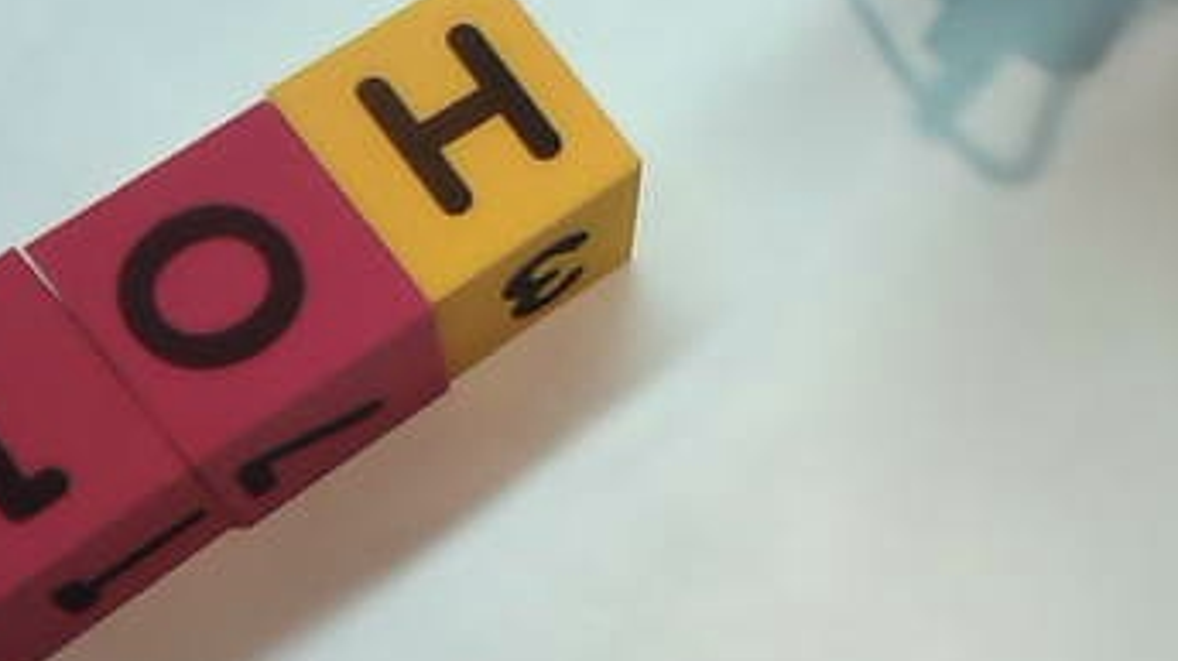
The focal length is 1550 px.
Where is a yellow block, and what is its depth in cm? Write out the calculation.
Location: (467, 142)
Endpoints: (387, 23), (564, 295)
Apparent size = sqrt((564 - 387)^2 + (295 - 23)^2) = 325 px
Physical size: about 6.0 cm
Distance = focal length * physical size / apparent size = 1550 * 6.0 / 325 = 28.6 cm
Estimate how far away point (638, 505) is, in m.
0.33
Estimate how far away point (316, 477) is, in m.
0.31
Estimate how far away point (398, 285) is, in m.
0.27
